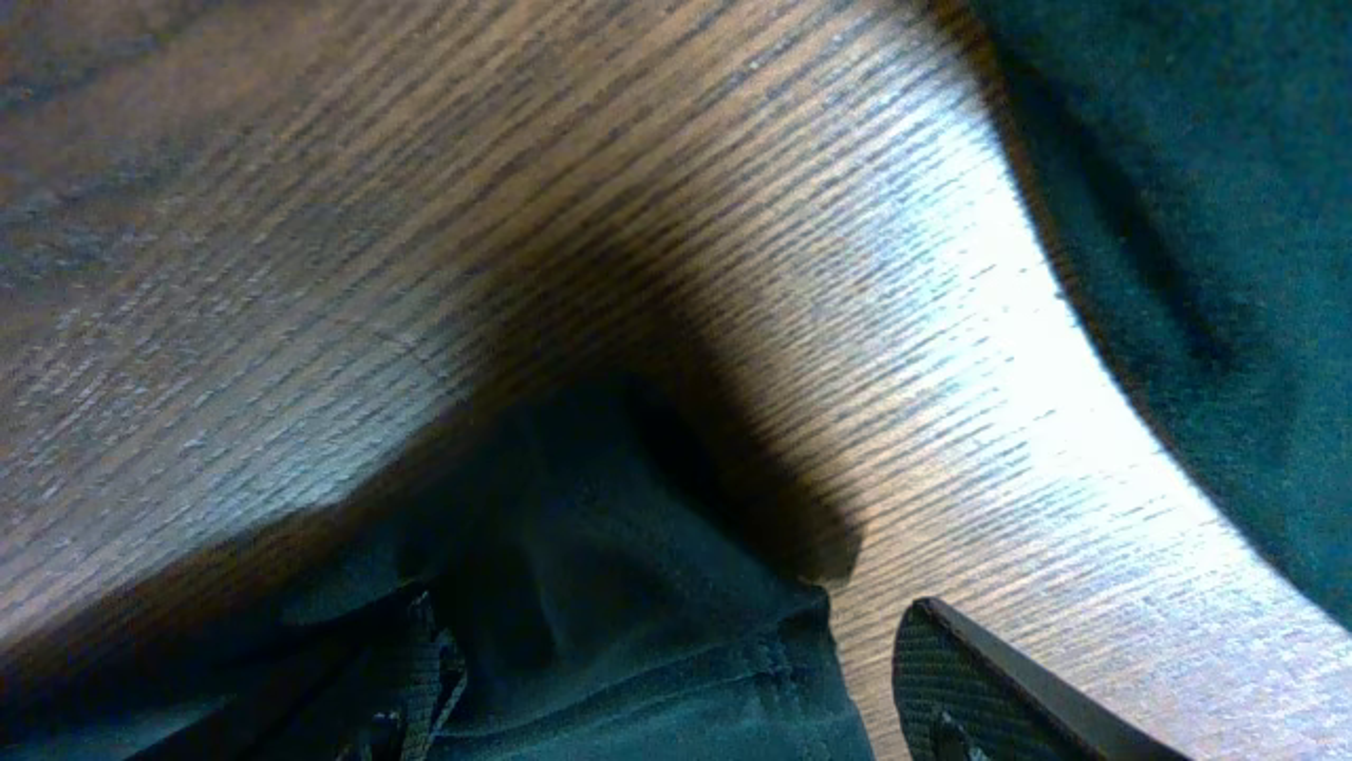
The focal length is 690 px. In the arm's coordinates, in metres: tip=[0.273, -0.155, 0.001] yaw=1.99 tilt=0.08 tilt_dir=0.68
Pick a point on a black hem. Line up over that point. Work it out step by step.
Black hem: pixel (632, 592)
Where the gripper would land: (668, 624)
Offset right in the picture: about -0.006 m
Offset up in the picture: about 0.005 m
Picture right, in the arm's axes = (cos(yaw), sin(yaw)) = (cos(1.99), sin(1.99)) = (-0.407, 0.913)
Picture up, in the arm's axes = (-sin(yaw), cos(yaw)) = (-0.913, -0.407)
Move = offset right * picture right + offset up * picture up = -0.006 * (-0.407, 0.913) + 0.005 * (-0.913, -0.407) = (-0.002, -0.008) m
Target = tip + move = (0.273, -0.155) + (-0.002, -0.008) = (0.271, -0.163) m
Length of the move = sqrt((-0.002)^2 + (-0.008)^2) = 0.008 m
Lined up to begin with (within 0.02 m)? 0.008 < 0.02, so yes
